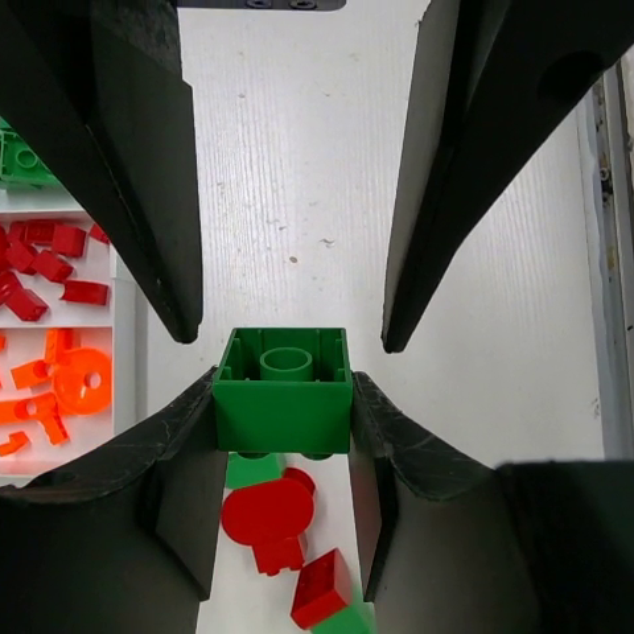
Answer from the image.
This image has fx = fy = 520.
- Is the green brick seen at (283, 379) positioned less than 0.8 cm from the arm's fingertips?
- no
